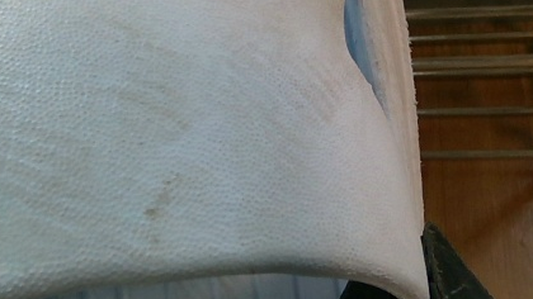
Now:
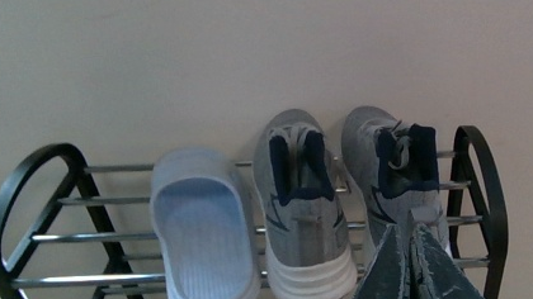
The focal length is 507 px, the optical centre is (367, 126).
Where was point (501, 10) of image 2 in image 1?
out of view
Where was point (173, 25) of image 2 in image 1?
out of view
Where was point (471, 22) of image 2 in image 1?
out of view
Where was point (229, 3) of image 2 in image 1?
out of view
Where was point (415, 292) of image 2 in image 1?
on the gripper
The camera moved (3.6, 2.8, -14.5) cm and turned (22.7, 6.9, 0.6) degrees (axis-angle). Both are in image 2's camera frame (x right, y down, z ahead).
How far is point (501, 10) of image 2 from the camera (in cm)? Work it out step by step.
Same point in image 1: out of view, so can't triangulate
Depth ≈ 57.5 cm
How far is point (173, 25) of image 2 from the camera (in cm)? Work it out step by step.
Same point in image 1: out of view, so can't triangulate
Depth ≈ 55.3 cm
